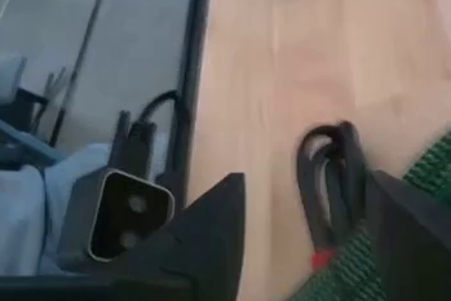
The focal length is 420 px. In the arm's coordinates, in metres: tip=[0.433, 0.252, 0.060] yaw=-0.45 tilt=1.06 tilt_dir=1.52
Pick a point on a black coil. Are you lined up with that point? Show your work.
Black coil: at (331, 173)
Spot straight below the gripper: (402, 249)
Error right in the picture ≈ -0.016 m
Error up in the picture ≈ 0.027 m
Picture right, in the arm's axes = (cos(yaw), sin(yaw)) = (cos(-0.45), sin(-0.45)) = (0.900, -0.435)
Picture up, in the arm's axes = (-sin(yaw), cos(yaw)) = (0.435, 0.900)
Move = error right × picture right + error up × picture up = -0.016 × (0.900, -0.435) + 0.027 × (0.435, 0.900) = (-0.003, 0.031) m
New position = tip + move = (0.433, 0.252) + (-0.003, 0.031) = (0.430, 0.283) m
Distance to move = √((-0.003)² + 0.031²) = 0.031 m
Lined up (within 0.02 m)? 0.031 ≥ 0.02, so no
